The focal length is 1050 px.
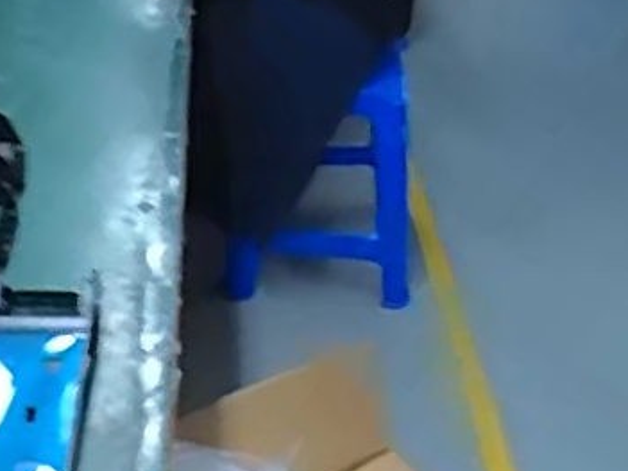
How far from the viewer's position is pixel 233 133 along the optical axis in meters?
1.972

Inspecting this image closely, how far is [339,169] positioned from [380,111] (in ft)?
0.641

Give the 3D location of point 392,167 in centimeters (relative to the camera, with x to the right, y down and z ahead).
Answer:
(14.8, -12.9, 199.5)

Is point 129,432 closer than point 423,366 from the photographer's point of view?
Yes

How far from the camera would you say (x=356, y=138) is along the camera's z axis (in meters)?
2.006

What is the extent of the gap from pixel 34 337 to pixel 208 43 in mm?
1213

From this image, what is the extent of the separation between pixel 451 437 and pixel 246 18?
2.811 ft

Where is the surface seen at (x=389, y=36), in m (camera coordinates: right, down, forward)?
(0.133, -0.354, 1.876)

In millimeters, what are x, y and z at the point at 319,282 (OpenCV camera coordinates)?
(10, 89, 2029)

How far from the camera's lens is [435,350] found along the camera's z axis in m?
1.987

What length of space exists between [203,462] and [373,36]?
3.168 feet

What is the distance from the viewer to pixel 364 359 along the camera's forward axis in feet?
4.442

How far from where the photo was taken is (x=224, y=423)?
1249mm

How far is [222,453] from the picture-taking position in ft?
3.978

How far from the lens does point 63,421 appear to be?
677mm

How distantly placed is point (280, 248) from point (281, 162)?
168 mm

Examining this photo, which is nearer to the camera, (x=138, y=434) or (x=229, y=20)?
(x=138, y=434)

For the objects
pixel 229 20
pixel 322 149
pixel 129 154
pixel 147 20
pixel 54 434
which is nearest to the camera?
pixel 54 434

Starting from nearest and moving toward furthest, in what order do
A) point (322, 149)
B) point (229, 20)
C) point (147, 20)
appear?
point (147, 20)
point (229, 20)
point (322, 149)

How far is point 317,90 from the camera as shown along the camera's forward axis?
6.414 ft

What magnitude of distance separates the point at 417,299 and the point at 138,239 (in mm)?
1169

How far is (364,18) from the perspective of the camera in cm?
183.7
